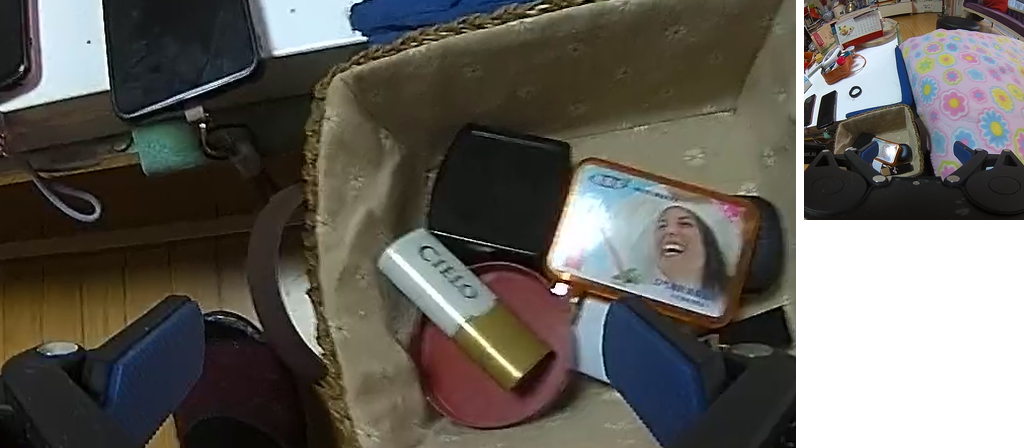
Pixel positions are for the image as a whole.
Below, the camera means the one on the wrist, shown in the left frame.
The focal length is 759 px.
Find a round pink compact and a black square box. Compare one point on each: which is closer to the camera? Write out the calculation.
Round pink compact: at (489, 384), depth ≈ 31.2 cm
Black square box: at (500, 183), depth ≈ 34.6 cm
Comparison: 31.2 < 34.6
Closer to the camera: round pink compact
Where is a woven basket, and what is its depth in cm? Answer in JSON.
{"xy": [560, 4], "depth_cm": 31.6}
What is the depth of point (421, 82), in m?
0.338
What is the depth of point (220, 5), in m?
0.351
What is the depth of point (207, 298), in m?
0.619
